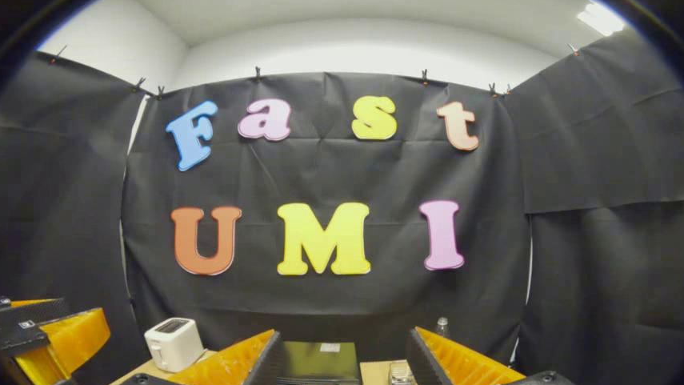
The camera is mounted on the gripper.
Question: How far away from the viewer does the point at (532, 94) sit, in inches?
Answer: 39.1 inches

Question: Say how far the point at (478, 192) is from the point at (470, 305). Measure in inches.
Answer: 22.3 inches

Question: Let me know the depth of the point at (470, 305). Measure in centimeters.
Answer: 89.5 centimeters

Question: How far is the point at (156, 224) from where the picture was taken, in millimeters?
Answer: 851 millimeters

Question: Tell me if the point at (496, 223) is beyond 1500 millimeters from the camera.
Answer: no

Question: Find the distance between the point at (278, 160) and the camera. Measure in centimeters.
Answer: 104.9 centimeters

